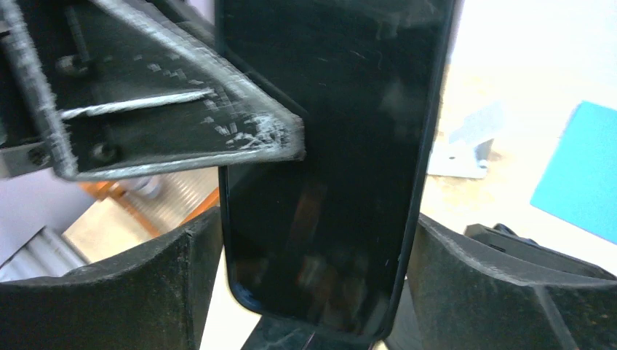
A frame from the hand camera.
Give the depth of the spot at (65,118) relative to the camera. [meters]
Roughly 0.102 meters.
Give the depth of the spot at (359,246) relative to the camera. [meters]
Roughly 0.114 meters.
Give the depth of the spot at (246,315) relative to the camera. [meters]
Roughly 0.454 meters.
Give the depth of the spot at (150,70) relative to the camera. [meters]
Roughly 0.103 meters.
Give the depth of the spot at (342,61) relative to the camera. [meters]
Roughly 0.096 meters.
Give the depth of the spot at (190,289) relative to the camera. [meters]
Roughly 0.111 meters.
